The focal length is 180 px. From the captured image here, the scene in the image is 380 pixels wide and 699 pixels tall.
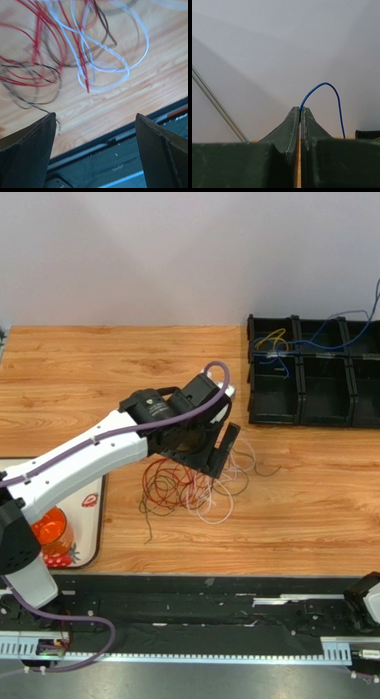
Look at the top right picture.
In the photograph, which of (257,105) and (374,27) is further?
(257,105)

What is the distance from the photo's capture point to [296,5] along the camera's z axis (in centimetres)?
58.4

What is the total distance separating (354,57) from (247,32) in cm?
42.4

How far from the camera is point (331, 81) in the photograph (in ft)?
2.33

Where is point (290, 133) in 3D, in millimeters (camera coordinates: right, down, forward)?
(3, 21, 92)

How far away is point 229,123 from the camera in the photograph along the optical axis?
109.9cm

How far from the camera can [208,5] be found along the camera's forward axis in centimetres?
69.6

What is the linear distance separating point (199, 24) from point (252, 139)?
0.73m

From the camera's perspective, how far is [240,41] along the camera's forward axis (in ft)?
2.44

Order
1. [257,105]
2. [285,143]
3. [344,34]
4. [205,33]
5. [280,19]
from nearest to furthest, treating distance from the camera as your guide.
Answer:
1. [285,143]
2. [344,34]
3. [280,19]
4. [205,33]
5. [257,105]

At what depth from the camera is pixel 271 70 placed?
0.78m

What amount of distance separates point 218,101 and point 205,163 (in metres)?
1.07

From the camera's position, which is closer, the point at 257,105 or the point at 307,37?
the point at 307,37

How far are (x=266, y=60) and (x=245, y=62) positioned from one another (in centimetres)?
10.8

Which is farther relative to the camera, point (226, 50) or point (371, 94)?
point (226, 50)

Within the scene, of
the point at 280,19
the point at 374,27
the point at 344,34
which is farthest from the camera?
the point at 280,19

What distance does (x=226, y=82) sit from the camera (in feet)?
3.02

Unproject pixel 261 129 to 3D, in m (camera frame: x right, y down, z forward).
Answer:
(-0.140, 0.207, 1.063)

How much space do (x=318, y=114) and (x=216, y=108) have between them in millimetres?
586

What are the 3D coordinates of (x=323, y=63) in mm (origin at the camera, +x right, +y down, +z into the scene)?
(147, -118, 675)

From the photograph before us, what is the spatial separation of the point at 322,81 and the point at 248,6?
0.40 meters

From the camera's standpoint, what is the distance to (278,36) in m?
0.67

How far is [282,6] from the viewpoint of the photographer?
60.2cm
